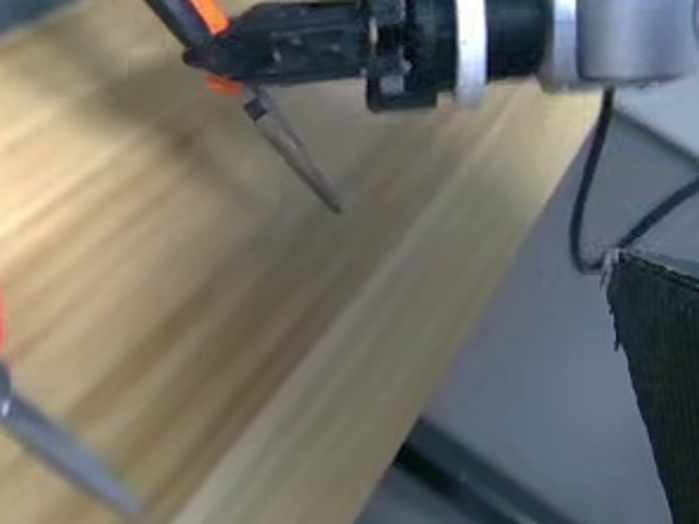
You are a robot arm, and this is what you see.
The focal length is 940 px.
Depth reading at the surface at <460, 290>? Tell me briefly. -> Close to 0.482 m.
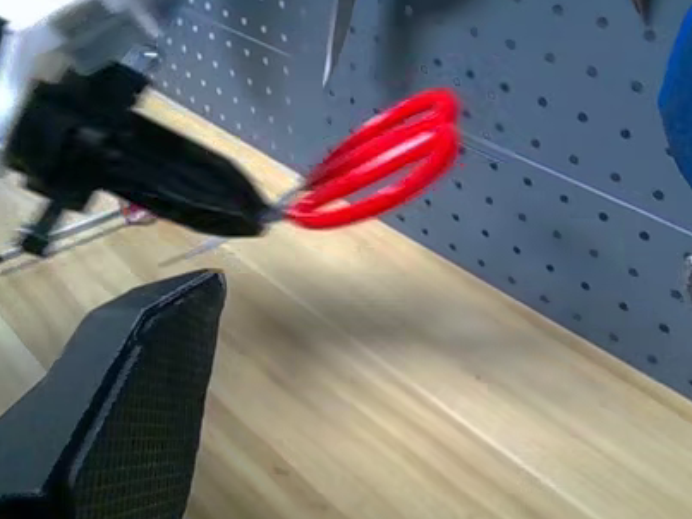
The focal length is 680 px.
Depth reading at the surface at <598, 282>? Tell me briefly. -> Close to 0.376 m.
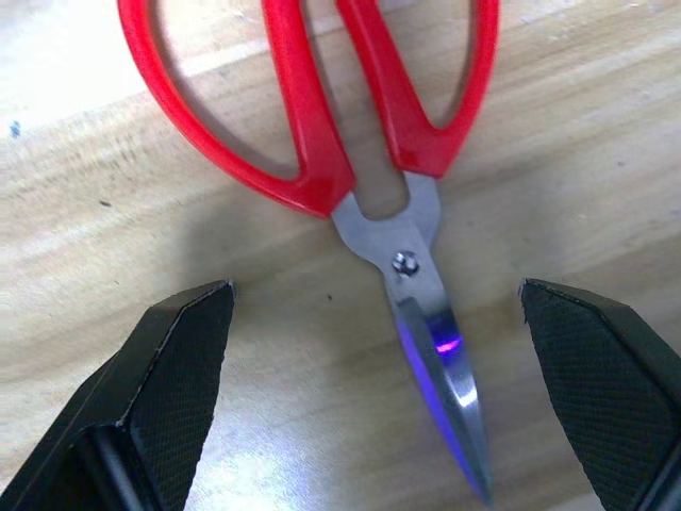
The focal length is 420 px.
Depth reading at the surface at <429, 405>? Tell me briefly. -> Close to 0.105 m.
